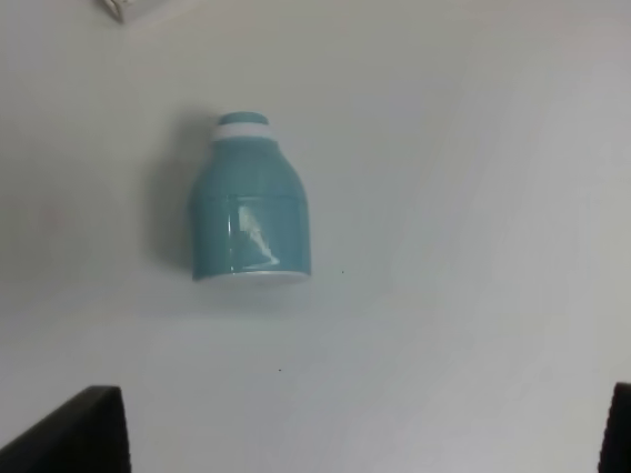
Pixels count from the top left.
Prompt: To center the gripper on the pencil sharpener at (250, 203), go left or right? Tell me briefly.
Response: With the gripper as reference, the pencil sharpener at (250, 203) sits to the left.

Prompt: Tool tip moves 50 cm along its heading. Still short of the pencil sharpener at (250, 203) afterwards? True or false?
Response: False

